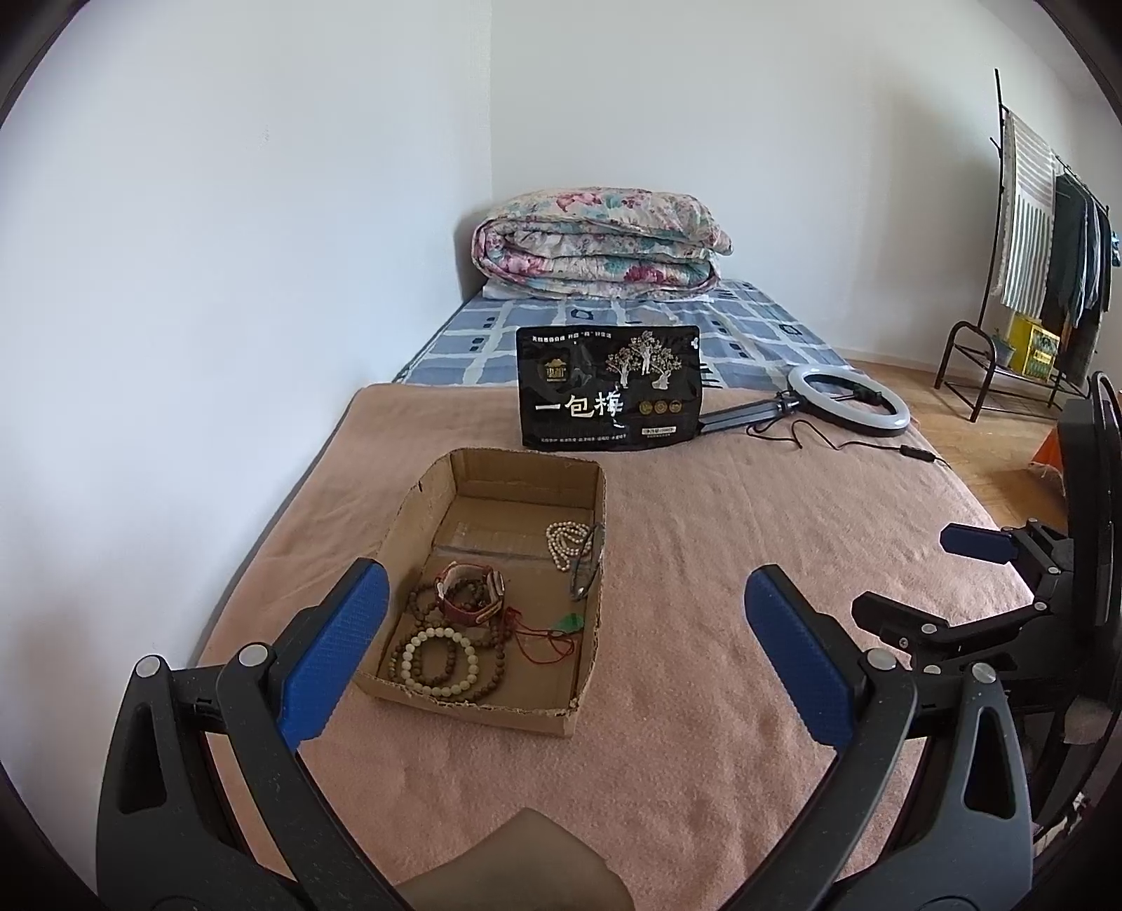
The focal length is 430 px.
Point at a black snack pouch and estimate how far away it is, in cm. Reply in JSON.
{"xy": [609, 394], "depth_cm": 53.4}
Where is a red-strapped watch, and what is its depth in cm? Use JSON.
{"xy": [472, 593], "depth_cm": 34.9}
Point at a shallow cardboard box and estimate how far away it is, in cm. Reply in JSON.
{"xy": [515, 716], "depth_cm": 22.1}
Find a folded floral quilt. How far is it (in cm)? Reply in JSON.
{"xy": [600, 242], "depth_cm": 112.5}
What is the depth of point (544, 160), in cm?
138.4
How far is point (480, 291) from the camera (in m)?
1.306
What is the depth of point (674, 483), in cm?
49.2
